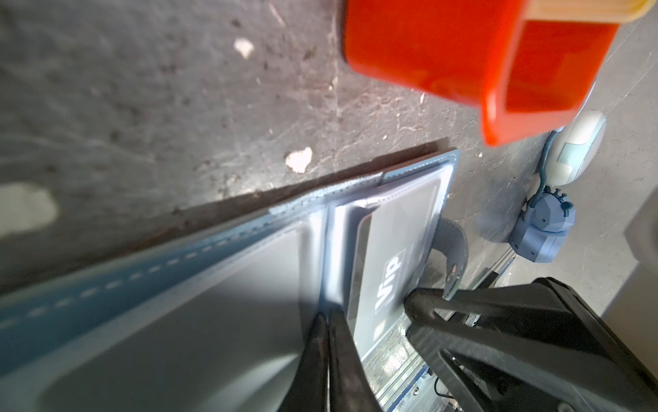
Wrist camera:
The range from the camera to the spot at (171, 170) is 45mm.
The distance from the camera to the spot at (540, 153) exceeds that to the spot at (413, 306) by 172mm.
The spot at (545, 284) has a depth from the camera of 139mm.
